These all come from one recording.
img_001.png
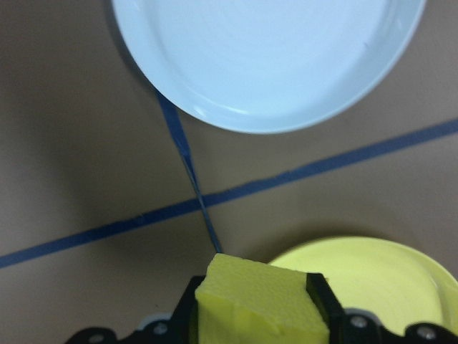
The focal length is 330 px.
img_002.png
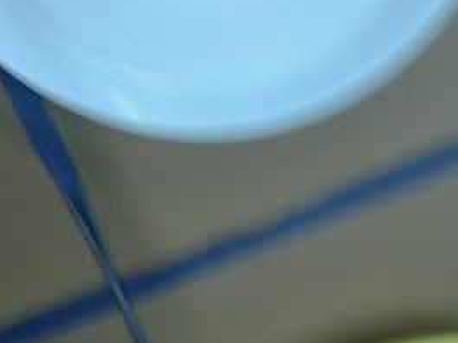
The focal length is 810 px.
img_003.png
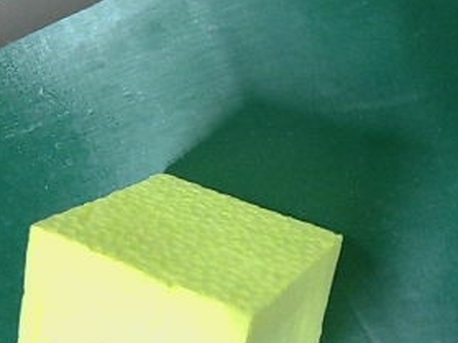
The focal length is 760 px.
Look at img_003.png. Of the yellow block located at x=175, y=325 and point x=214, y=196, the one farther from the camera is point x=214, y=196.
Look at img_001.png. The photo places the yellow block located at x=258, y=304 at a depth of 129 mm.
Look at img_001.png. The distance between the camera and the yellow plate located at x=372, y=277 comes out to 267 mm.
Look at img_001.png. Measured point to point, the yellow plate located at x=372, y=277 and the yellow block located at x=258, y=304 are 175 mm apart.
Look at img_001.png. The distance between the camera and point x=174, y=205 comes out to 260 mm.
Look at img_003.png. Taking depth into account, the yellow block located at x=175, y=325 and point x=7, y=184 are 110 mm apart.
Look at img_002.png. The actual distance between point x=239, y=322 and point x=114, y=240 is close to 54 mm.
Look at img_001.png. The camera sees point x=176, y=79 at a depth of 231 mm.
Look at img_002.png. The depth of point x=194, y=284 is 292 mm.
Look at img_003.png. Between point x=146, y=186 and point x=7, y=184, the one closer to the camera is point x=146, y=186.
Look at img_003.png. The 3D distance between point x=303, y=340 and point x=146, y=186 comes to 62 mm.
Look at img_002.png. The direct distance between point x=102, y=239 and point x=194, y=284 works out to 37 mm.
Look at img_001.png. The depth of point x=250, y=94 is 233 mm.
